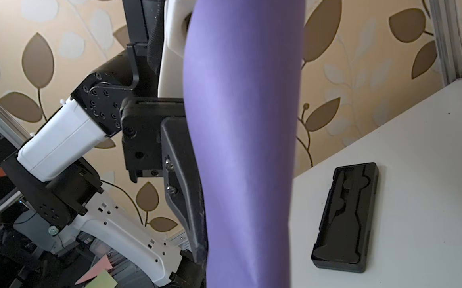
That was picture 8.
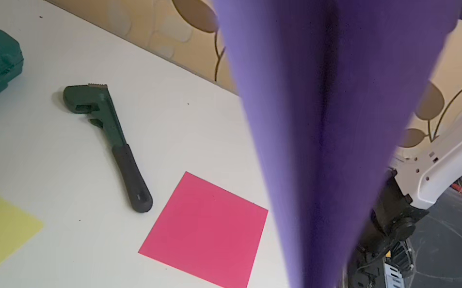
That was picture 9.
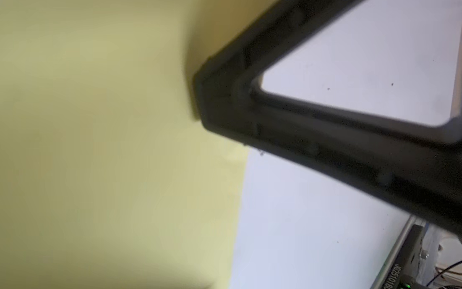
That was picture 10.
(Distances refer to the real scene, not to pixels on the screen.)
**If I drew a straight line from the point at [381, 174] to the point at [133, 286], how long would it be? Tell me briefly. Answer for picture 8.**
About 745 millimetres, straight-line.

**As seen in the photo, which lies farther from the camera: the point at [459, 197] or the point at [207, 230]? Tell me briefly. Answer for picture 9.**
Looks like the point at [459, 197].

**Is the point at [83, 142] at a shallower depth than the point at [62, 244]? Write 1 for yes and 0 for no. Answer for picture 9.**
0

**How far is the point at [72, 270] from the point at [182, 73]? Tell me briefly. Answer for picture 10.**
~53 millimetres

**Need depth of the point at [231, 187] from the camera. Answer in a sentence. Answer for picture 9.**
The point at [231, 187] sits about 547 millimetres away.

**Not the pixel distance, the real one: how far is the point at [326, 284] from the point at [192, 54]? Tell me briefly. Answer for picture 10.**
Around 155 millimetres, point to point.

